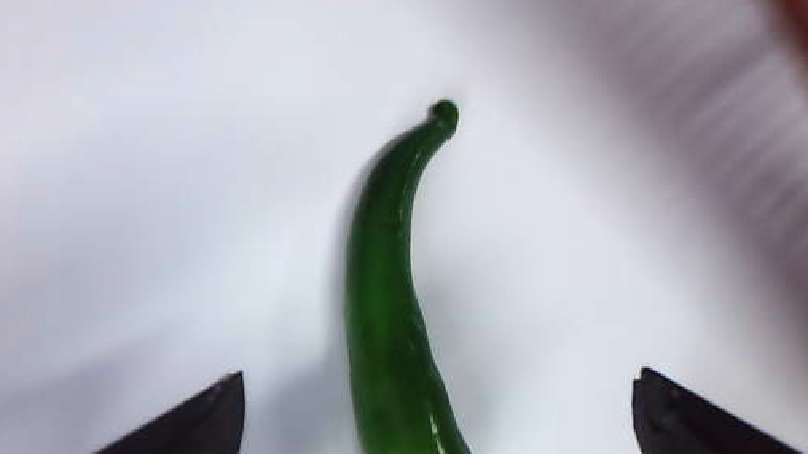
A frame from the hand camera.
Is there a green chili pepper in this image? Yes.
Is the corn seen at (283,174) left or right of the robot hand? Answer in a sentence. This photo doesn't show any corn.
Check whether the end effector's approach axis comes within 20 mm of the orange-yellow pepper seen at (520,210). I don't see an orange-yellow pepper.
